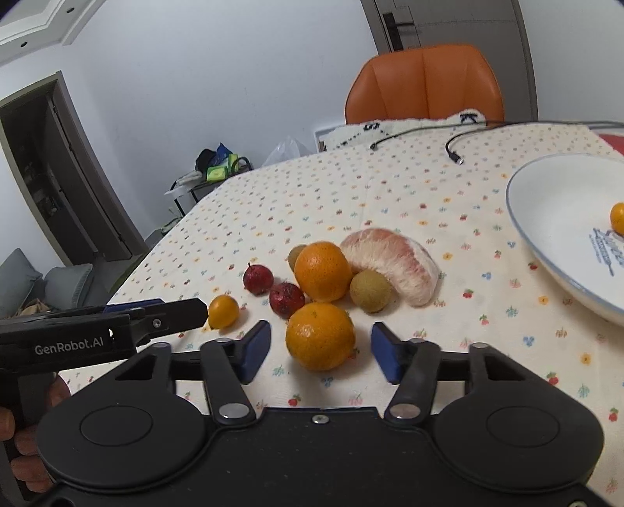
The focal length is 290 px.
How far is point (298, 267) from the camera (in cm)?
19.5
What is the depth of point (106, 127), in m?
1.902
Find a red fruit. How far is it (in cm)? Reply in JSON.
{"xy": [258, 277], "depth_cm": 23.0}
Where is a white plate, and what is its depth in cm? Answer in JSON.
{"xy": [560, 197], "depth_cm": 18.6}
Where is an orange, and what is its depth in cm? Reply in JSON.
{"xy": [319, 331], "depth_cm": 14.8}
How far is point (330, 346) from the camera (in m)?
0.146
